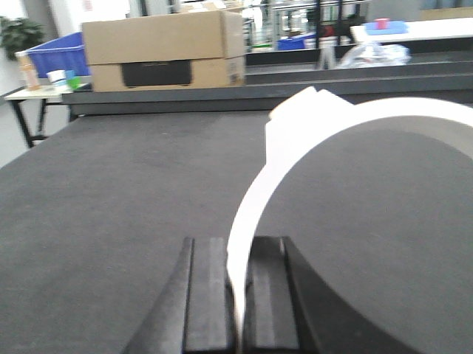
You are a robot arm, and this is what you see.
1. would the bottle travel farther from the camera or closer to it on its way to the cardboard at (193, 49)?
Closer
2. Which lateral direction should the bottle be displaced in so that it is horizontally centred in the frame, the camera remaining stationary?
Right
3. In terms of the image's left and right, which way does the large blue bin at (63, 53) go to reach the cardboard at (193, 49)?
Right
4. Is the gripper opening of 10 centimeters too narrow to fit around the cardboard at (193, 49)? (Y/N)
Y
5. The large blue bin at (63, 53) is staying where it is; to get the cardboard at (193, 49) there, must it go farther from the camera or closer to it?
Farther
